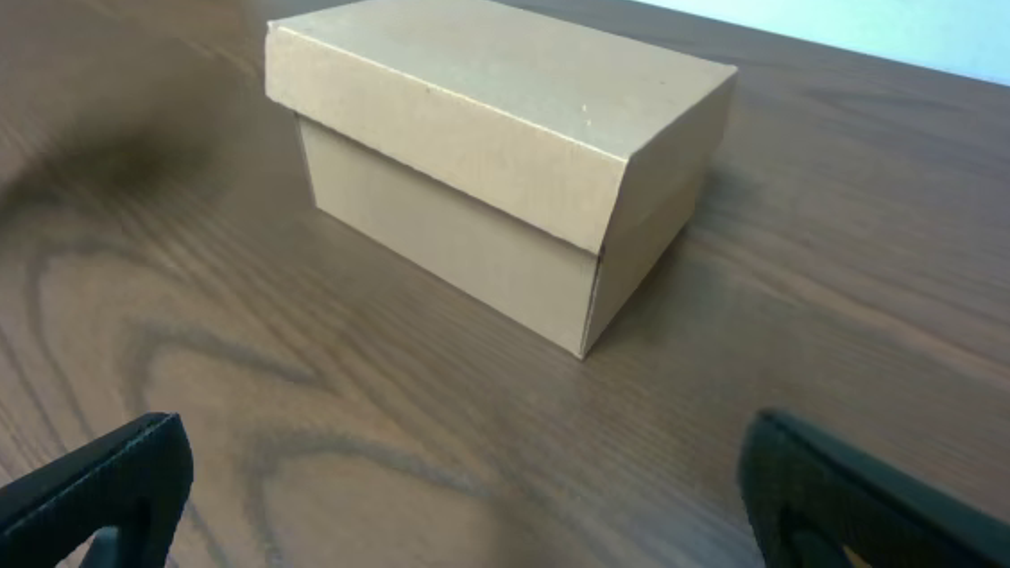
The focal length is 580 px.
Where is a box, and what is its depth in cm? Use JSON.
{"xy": [511, 131], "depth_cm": 22.3}
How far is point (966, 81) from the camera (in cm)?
47.8
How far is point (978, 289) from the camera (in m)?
0.311
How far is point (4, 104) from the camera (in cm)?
47.3
